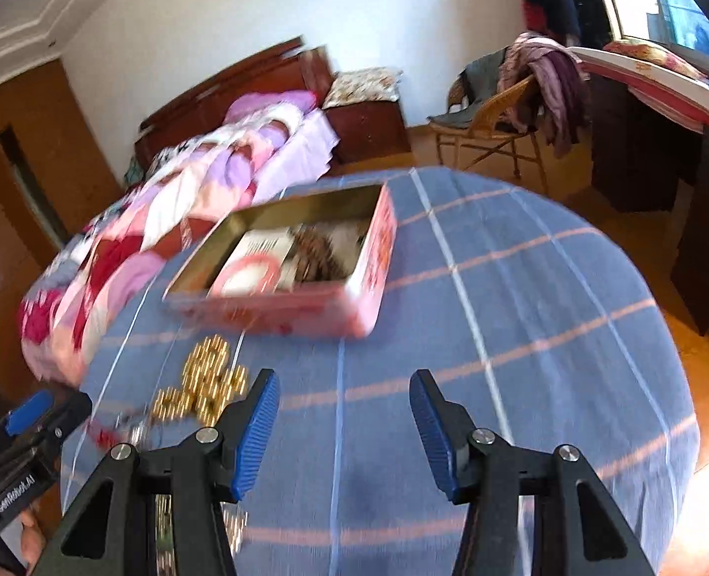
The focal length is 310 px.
Say the depth of point (x=429, y=230). Spell it out.
twenty-seven centimetres

Say the depth of point (x=113, y=295). Spell it out.
fifty-four centimetres

Say the depth of point (x=110, y=127). Spell it out.
two hundred fifteen centimetres

Say the depth of point (x=321, y=394). Spell it out.
nineteen centimetres

Say the depth of point (x=330, y=276). Spell it out.
twenty-six centimetres

Say the depth of point (x=408, y=398). Spell it out.
seventeen centimetres

